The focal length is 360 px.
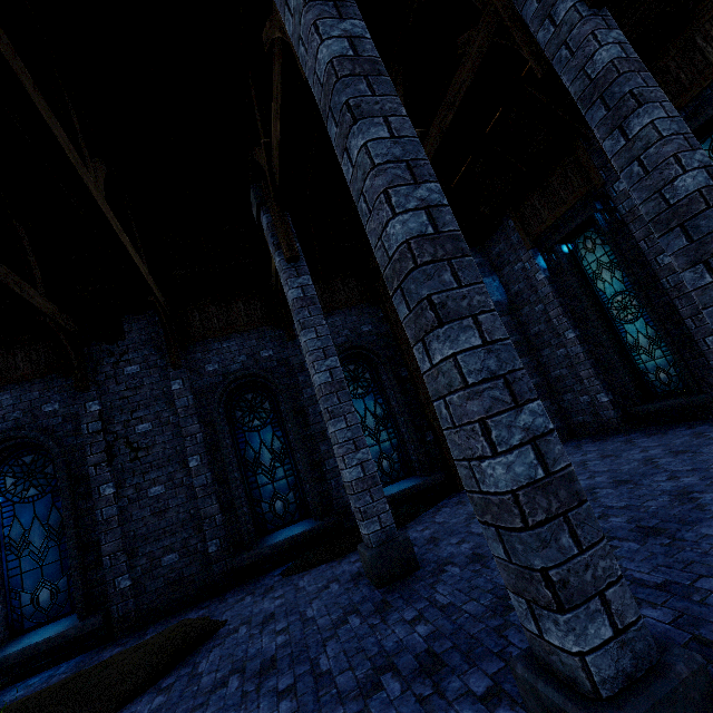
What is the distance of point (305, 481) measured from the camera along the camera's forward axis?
29.2 feet

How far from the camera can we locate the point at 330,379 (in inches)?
238

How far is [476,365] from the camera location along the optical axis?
6.99 feet

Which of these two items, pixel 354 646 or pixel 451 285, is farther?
pixel 354 646

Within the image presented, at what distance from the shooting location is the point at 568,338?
10.3 meters

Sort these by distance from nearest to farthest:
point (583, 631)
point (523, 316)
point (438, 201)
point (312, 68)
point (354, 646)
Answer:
point (583, 631) → point (438, 201) → point (312, 68) → point (354, 646) → point (523, 316)

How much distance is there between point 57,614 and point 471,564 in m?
8.62

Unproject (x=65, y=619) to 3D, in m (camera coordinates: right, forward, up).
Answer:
(-6.00, 7.34, -5.43)

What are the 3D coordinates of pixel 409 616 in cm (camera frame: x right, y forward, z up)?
(62, 416, -304)

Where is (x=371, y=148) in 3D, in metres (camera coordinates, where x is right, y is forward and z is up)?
(0.11, 2.50, 1.46)

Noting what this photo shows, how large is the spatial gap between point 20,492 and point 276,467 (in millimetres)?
5572

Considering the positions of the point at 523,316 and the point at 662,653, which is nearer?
the point at 662,653

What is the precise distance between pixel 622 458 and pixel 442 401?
23.6ft

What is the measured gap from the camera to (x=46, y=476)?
26.7 ft

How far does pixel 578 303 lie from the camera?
10.1m

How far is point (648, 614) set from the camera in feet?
9.53

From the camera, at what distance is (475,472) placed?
2164 mm

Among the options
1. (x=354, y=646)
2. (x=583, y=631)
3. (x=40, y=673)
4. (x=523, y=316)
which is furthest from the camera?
(x=523, y=316)

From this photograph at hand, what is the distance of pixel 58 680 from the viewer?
6.14m

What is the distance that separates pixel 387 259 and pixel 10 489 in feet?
33.5

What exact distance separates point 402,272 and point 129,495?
28.4 feet

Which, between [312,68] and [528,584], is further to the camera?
[312,68]

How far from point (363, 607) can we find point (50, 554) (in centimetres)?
740
